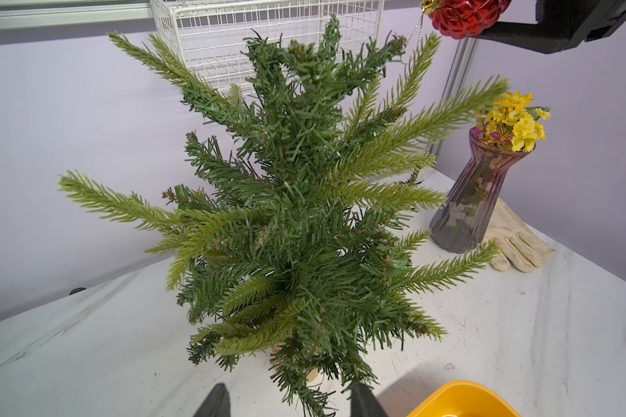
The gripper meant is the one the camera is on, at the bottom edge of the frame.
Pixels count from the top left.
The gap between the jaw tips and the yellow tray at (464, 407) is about thirty-seven centimetres.
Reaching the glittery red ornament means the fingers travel twelve centimetres right, thirteen centimetres up and eighteen centimetres forward.
